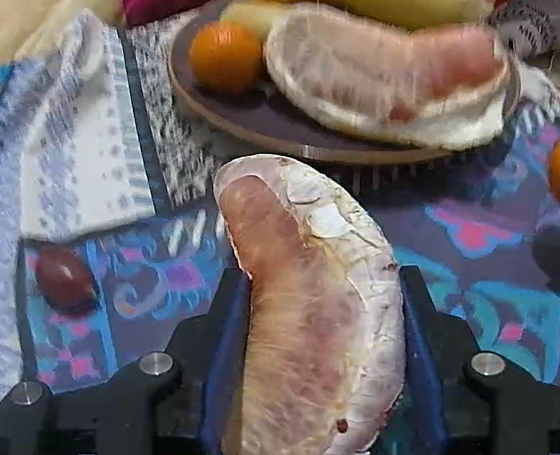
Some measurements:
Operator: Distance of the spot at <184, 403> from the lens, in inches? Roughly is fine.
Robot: 3
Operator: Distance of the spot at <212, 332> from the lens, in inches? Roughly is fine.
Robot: 4
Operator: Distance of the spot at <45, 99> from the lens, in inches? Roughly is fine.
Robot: 8
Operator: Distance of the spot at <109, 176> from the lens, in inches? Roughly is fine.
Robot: 8
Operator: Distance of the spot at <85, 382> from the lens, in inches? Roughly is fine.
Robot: 5
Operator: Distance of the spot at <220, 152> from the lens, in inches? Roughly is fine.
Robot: 8
